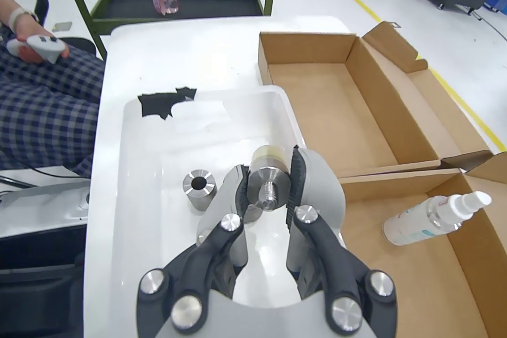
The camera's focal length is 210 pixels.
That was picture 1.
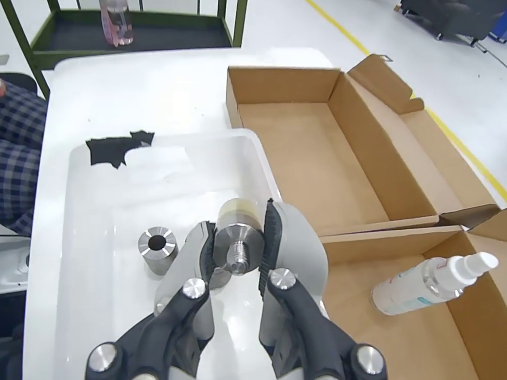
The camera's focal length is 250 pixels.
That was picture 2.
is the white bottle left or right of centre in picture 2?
Right
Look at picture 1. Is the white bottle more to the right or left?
Right
